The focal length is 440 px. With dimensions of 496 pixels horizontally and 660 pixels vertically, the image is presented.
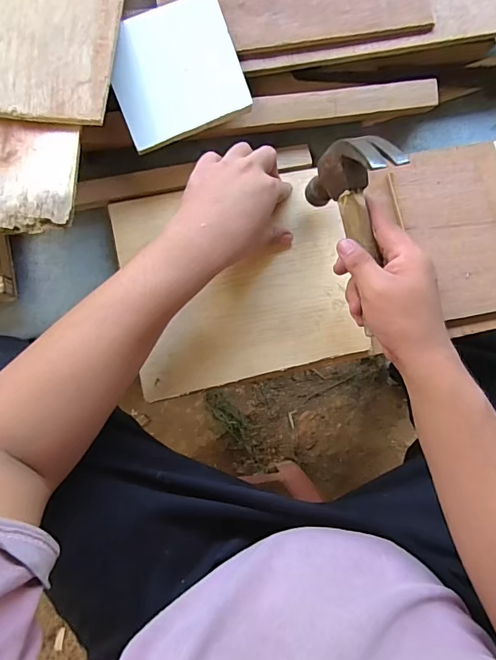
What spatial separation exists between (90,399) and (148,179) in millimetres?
280

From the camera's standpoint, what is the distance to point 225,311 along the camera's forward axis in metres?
0.482

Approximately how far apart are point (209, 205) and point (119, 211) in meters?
0.145

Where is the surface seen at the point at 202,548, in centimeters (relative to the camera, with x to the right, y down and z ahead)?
(-4.4, 21.3, 42.3)

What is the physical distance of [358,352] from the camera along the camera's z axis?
0.489 meters

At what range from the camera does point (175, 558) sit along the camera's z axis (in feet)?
1.352

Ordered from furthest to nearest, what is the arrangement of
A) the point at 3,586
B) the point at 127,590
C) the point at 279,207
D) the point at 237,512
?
1. the point at 279,207
2. the point at 237,512
3. the point at 127,590
4. the point at 3,586

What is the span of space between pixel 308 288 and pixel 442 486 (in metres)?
0.237

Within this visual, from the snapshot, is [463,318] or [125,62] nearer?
[125,62]

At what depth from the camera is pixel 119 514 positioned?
0.402 meters

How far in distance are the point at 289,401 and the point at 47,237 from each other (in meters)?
0.728

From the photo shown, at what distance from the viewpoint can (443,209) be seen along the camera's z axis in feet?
1.688

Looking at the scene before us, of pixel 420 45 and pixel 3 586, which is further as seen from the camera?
pixel 420 45

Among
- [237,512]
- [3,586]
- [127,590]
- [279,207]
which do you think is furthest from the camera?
[279,207]

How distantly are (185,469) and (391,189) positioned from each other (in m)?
0.391

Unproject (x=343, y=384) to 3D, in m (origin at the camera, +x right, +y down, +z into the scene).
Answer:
(0.236, 0.135, 1.086)

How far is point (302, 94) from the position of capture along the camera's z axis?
493mm

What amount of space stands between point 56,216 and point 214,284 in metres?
0.177

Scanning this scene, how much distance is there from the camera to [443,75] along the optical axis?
539mm

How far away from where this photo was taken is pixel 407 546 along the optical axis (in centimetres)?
46.3

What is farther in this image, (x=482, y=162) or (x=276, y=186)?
(x=482, y=162)

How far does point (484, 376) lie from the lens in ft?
2.042

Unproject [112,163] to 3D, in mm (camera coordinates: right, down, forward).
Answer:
(-155, -189, 496)
